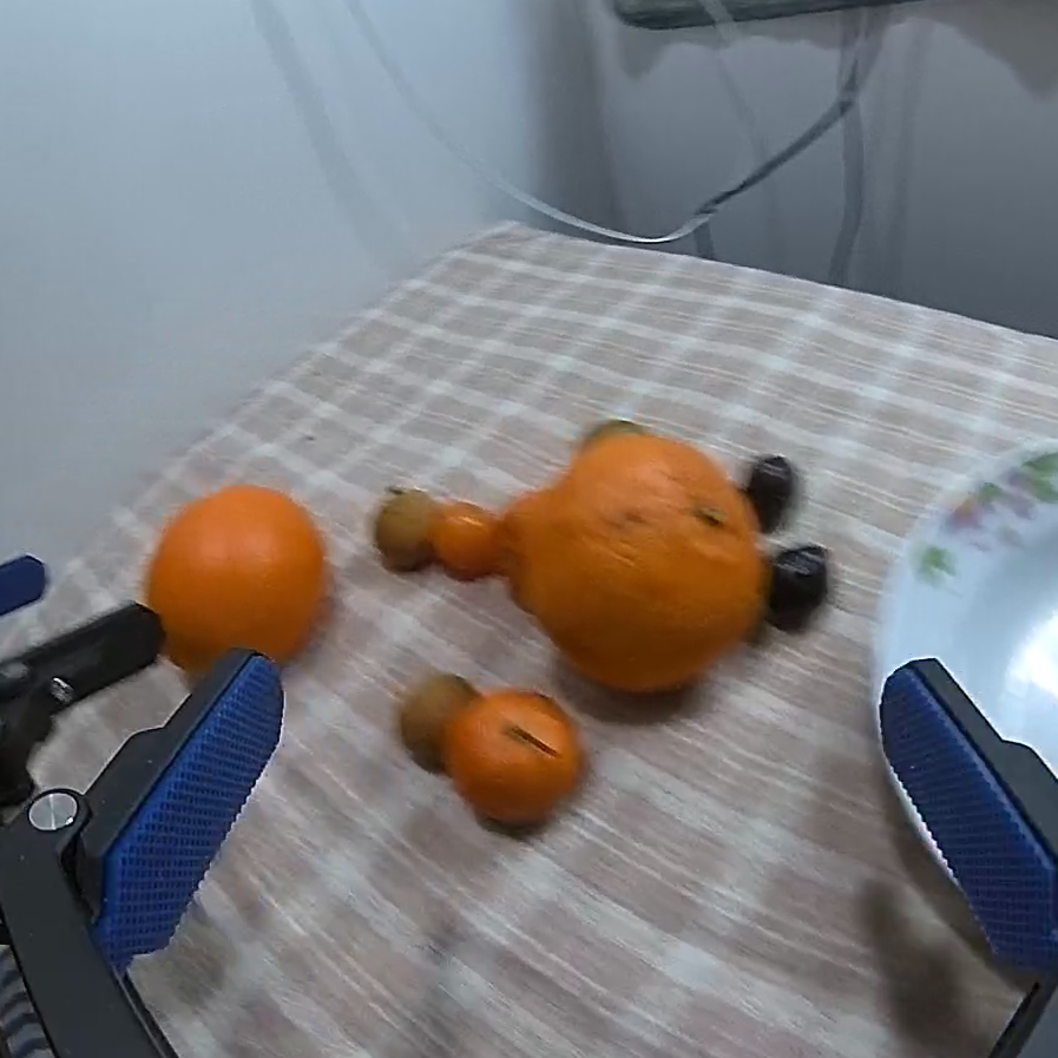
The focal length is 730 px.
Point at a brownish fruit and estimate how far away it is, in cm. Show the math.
Pixel: (402, 525)
Endpoints: (400, 571), (409, 489)
Span in the image = √((409 - 400)² + (571 - 489)²) = 82 px
Actual span ≈ 3.2 cm
Depth = focal length · actual span / span in the image = 730 · 3.2 / 82 = 28.5 cm
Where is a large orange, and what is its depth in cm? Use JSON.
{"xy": [238, 567], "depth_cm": 22.2}
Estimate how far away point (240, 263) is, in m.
0.38
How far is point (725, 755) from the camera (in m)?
0.19
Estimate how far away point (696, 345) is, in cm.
34.7
